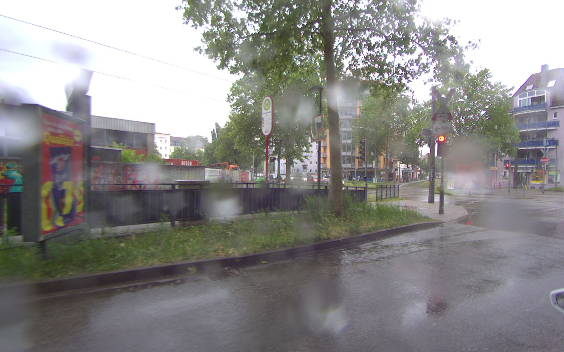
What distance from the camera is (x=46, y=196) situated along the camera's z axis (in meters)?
4.34

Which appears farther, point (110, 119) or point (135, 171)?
point (110, 119)

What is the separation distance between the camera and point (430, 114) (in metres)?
12.0

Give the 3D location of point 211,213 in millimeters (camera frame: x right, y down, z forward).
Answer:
(-1883, 873, 7434)

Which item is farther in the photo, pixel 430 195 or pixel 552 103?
pixel 552 103

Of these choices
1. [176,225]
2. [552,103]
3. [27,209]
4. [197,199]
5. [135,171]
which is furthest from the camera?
[552,103]

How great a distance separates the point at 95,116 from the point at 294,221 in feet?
60.9

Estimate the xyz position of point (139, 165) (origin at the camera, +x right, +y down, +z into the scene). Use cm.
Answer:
(-818, -69, 1636)

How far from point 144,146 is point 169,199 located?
684 inches

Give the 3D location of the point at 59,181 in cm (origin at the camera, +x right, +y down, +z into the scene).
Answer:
(-364, 5, 469)

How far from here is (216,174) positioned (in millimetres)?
25265

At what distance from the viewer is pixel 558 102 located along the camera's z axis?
43075mm

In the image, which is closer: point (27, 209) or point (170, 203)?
point (27, 209)

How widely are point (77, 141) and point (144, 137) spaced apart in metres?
19.6

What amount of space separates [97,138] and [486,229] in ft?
86.1

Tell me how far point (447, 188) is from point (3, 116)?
3326 cm

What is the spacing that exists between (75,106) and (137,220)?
2482 mm

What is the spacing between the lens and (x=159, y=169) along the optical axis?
57.2 ft

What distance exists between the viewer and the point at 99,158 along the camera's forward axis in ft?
48.1

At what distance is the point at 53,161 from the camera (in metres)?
4.55

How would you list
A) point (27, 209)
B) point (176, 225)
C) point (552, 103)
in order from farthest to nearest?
point (552, 103) > point (176, 225) > point (27, 209)

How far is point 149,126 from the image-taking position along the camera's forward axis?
870 inches

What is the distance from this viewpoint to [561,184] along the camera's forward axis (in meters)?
37.5
